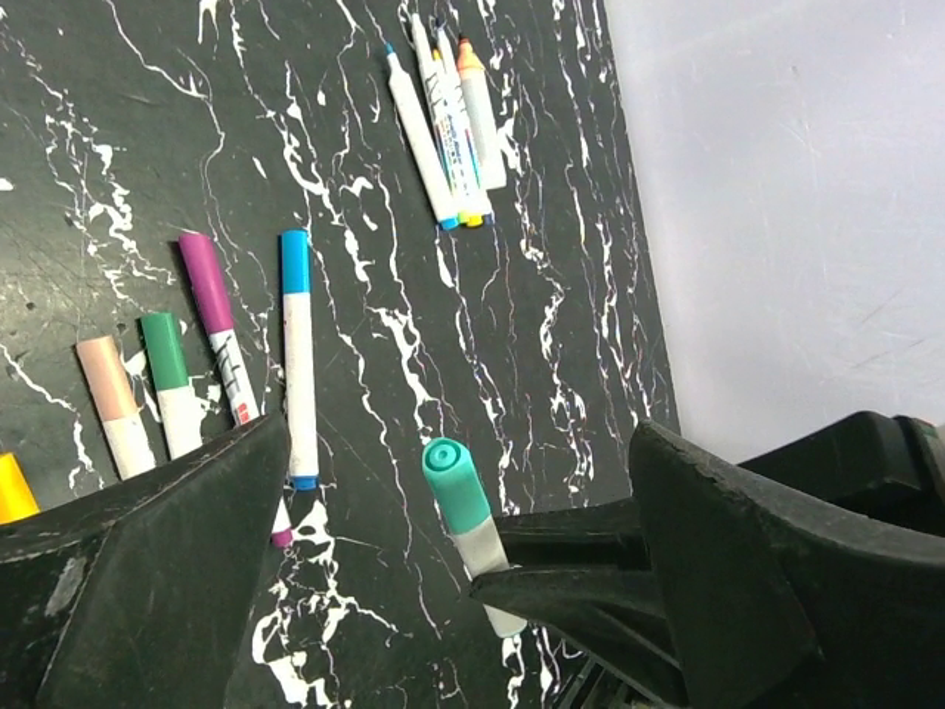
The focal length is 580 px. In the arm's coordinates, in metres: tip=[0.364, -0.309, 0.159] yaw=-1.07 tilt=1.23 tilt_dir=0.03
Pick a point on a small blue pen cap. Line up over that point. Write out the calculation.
Small blue pen cap: pixel (451, 473)
Going straight down, the gripper lands at: (455, 432)
Gap right in the picture ≈ -0.003 m
Gap up in the picture ≈ -0.010 m
Picture right, in the arm's axes = (cos(yaw), sin(yaw)) = (cos(-1.07), sin(-1.07)) = (0.480, -0.877)
Picture up, in the arm's axes = (-sin(yaw), cos(yaw)) = (0.877, 0.480)
Move = gap right · picture right + gap up · picture up = -0.003 · (0.480, -0.877) + (-0.010) · (0.877, 0.480) = (-0.010, -0.002) m
Target = tip + move = (0.364, -0.309) + (-0.010, -0.002) = (0.354, -0.311) m
Distance to move = √((-0.010)² + (-0.002)²) = 0.010 m
Lined up to begin with (within 0.02 m)? 0.010 < 0.02, so yes
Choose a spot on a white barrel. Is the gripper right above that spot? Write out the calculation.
White barrel: pixel (126, 436)
Going straight down, the gripper lands at: (455, 432)
Gap right in the picture ≈ -0.027 m
Gap up in the picture ≈ -0.003 m
Picture right, in the arm's axes = (cos(yaw), sin(yaw)) = (cos(-1.07), sin(-1.07)) = (0.480, -0.877)
Picture up, in the arm's axes = (-sin(yaw), cos(yaw)) = (0.877, 0.480)
Move = gap right · picture right + gap up · picture up = -0.027 · (0.480, -0.877) + (-0.003) · (0.877, 0.480) = (-0.016, 0.022) m
Target = tip + move = (0.364, -0.309) + (-0.016, 0.022) = (0.348, -0.287) m
Distance to move = √((-0.016)² + 0.022²) = 0.027 m
Lined up (within 0.02 m)? 0.027 ≥ 0.02, so no
